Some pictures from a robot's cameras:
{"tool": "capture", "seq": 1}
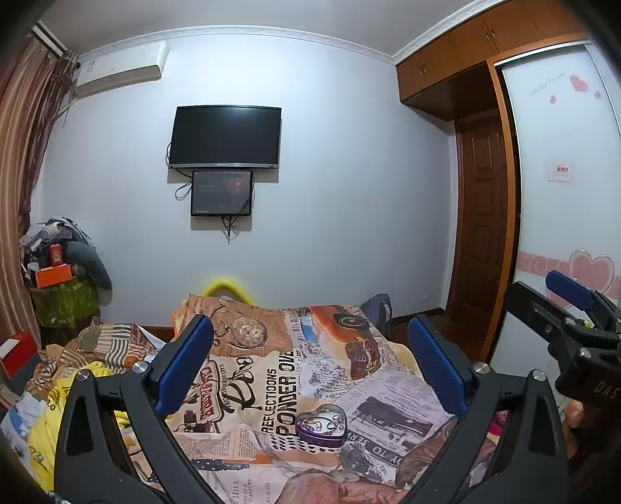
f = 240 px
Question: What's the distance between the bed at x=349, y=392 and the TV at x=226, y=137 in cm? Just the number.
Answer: 149

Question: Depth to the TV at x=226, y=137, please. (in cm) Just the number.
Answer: 133

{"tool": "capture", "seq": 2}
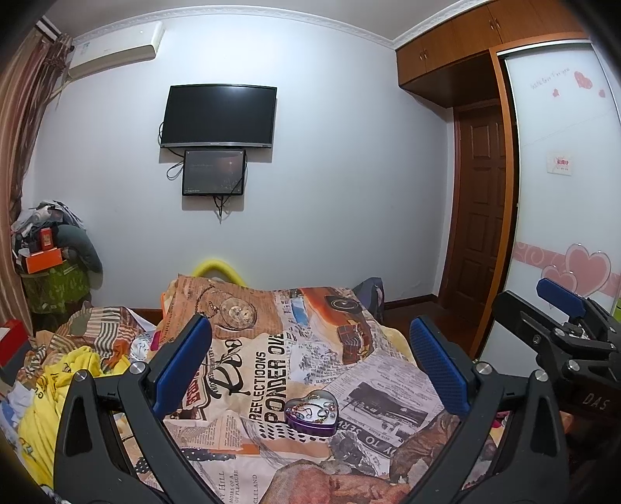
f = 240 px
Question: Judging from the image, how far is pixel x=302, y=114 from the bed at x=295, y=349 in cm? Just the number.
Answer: 149

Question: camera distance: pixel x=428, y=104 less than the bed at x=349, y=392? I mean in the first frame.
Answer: no

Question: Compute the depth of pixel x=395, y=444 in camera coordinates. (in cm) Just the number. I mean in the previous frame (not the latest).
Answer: 30

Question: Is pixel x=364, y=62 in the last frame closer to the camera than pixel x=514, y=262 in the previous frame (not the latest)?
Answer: no

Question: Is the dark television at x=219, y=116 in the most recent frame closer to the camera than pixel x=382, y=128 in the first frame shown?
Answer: yes

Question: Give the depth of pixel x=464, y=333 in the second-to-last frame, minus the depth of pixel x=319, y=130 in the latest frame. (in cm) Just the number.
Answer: 23

